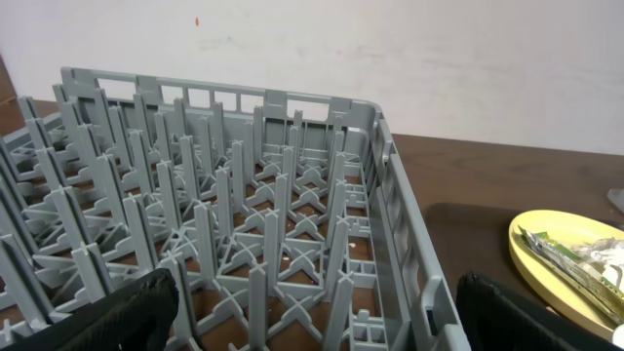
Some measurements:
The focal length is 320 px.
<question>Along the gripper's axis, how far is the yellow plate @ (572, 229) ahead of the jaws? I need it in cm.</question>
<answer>24.7</answer>
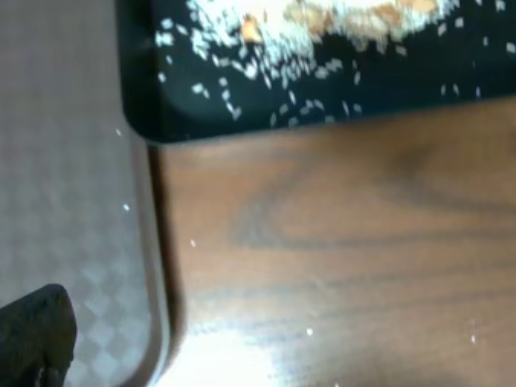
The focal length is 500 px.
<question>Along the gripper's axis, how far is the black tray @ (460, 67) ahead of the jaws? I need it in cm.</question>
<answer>22.4</answer>
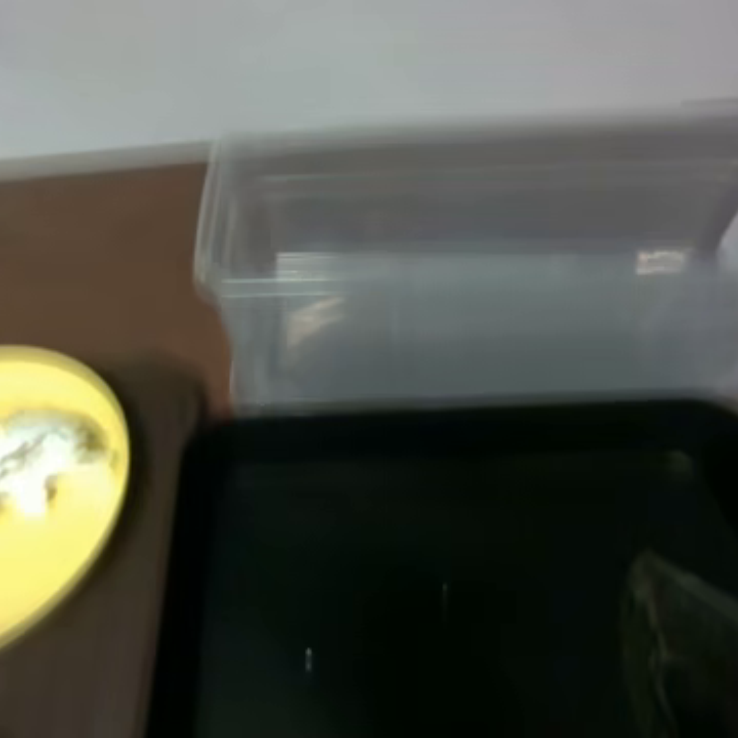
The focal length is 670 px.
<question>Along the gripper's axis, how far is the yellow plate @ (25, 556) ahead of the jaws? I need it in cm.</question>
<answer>18.4</answer>
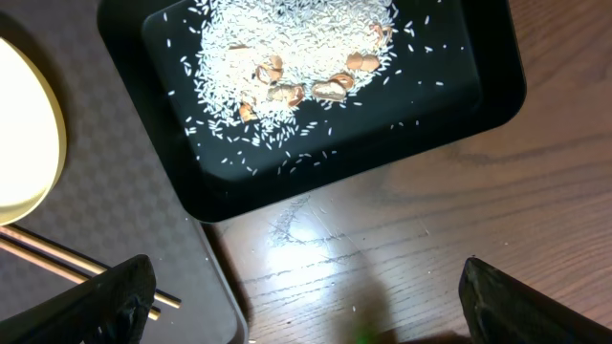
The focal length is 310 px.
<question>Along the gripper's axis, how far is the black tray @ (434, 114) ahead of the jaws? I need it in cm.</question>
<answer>18.2</answer>
